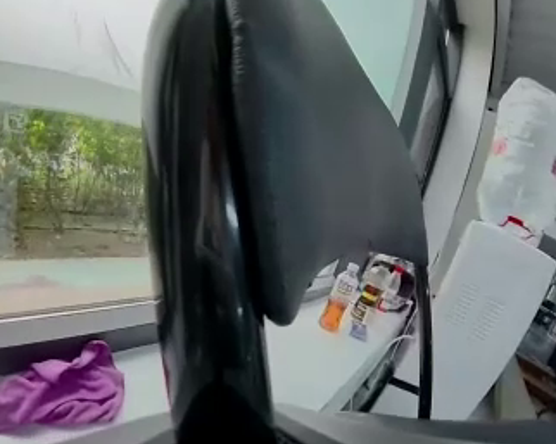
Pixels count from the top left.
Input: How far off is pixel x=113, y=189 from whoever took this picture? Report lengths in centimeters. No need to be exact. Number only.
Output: 36
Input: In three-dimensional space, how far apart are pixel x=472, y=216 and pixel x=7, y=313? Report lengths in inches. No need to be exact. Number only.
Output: 86
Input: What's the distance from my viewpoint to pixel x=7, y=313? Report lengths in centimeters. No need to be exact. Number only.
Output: 24
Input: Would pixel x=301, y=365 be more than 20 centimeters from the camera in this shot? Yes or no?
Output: Yes
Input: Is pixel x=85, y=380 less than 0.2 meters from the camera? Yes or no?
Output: No
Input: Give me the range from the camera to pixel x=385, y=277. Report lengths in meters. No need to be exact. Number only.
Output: 0.88
